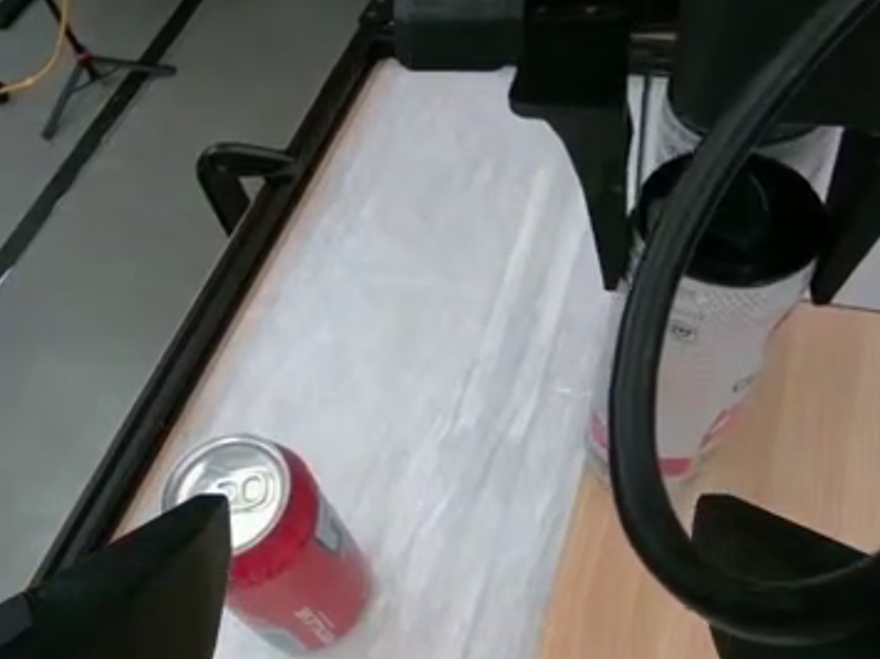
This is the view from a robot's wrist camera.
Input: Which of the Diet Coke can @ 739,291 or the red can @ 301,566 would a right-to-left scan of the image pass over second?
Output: The red can
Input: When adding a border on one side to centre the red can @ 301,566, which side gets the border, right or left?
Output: Left
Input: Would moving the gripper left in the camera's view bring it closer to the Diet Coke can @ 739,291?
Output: No
